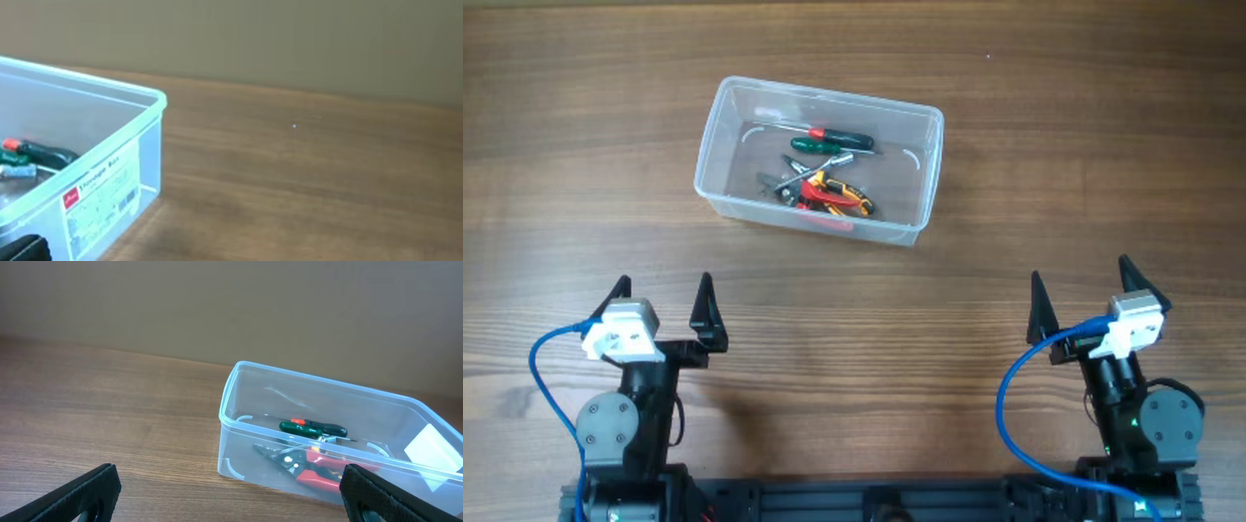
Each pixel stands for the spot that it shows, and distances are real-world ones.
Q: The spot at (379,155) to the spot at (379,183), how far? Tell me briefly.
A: Somewhere around 5.2 cm.
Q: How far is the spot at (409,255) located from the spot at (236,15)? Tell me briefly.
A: Estimated: 38.2 cm.
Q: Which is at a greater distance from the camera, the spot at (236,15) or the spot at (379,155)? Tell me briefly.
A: the spot at (236,15)
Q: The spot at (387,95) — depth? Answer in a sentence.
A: The depth is 60.7 cm.
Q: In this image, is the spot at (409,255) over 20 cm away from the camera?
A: Yes
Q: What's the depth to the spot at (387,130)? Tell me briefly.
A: 52.9 cm, roughly.
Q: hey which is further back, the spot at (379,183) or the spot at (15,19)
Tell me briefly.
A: Looks like the spot at (15,19).
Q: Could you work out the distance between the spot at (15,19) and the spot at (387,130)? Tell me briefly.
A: Approximately 56.6 cm.
